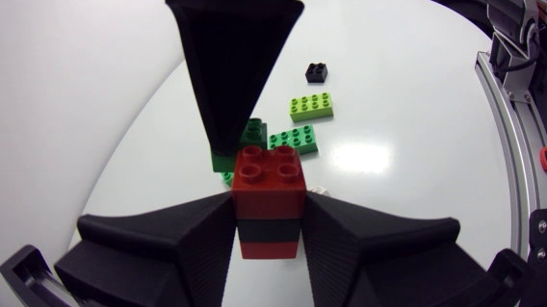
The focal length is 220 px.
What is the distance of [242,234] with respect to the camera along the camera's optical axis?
0.107m

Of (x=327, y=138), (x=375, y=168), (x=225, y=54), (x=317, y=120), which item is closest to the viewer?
(x=225, y=54)

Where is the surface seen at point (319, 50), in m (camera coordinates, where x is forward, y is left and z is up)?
(0.420, -0.099, 0.216)

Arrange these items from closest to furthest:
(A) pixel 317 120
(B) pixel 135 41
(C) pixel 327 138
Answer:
(C) pixel 327 138 < (A) pixel 317 120 < (B) pixel 135 41

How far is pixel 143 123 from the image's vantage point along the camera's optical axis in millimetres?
546

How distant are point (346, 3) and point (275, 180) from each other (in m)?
0.672

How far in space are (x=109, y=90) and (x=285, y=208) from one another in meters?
0.688

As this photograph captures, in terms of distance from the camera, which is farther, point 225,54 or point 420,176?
point 420,176

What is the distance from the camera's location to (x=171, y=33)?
675 mm

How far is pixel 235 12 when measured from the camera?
0.061 metres

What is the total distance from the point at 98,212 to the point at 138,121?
0.987 ft

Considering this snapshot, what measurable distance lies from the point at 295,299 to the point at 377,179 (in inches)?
6.37

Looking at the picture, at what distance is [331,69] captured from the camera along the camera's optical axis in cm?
37.0

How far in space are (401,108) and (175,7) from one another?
0.994ft

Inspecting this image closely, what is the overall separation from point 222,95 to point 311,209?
0.193ft

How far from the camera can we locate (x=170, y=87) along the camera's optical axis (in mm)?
608

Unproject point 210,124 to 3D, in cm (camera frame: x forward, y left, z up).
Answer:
(9.6, 2.9, 1.3)

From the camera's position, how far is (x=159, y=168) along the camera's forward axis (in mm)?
398

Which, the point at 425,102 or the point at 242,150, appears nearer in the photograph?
the point at 242,150

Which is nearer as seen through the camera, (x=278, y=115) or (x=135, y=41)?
(x=278, y=115)

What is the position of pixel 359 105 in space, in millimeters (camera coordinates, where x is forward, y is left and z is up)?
(301, -128, 69)

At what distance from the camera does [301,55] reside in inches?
17.05

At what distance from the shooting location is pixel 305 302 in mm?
186
